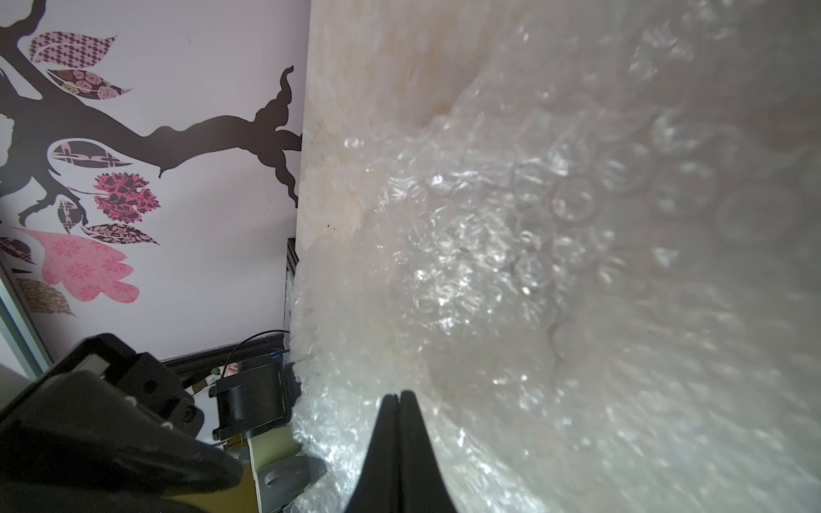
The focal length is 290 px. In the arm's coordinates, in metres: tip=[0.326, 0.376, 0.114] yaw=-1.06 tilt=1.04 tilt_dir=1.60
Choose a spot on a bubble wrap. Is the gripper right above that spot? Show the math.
Bubble wrap: pixel (574, 276)
Going straight down, the gripper lands at: (558, 349)
Error right in the image ≈ 0.008 m
Error up in the image ≈ 0.036 m
Image right, in the arm's axes = (cos(yaw), sin(yaw)) = (cos(-1.06), sin(-1.06)) = (0.489, -0.872)
Image up, in the arm's axes = (-sin(yaw), cos(yaw)) = (0.872, 0.489)
Move = error right × image right + error up × image up = 0.008 × (0.489, -0.872) + 0.036 × (0.872, 0.489) = (0.035, 0.011) m
Target = tip + move = (0.326, 0.376) + (0.035, 0.011) = (0.361, 0.387) m
Length of the move = √(0.035² + 0.011²) = 0.037 m
Lined up (within 0.02 m)? 0.037 ≥ 0.02, so no
